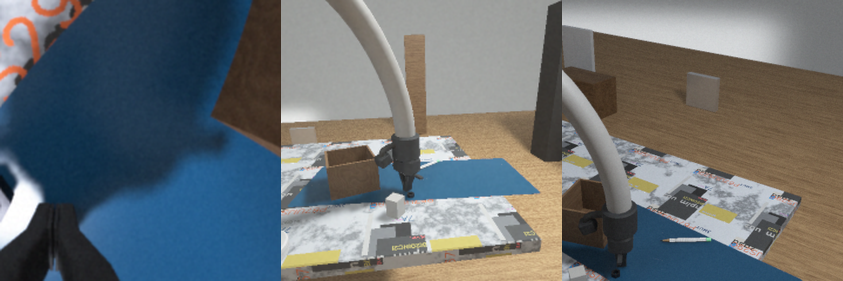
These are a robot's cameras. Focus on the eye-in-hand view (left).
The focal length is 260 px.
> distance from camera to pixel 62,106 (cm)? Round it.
Somewhere near 9 cm.
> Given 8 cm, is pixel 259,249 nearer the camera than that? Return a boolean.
false
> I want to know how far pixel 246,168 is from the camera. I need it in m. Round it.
Somewhere near 0.11 m.
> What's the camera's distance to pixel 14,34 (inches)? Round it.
About 3 in from the camera.
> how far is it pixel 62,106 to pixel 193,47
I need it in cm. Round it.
approx 5 cm
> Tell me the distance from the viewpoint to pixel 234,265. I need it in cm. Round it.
13 cm from the camera.
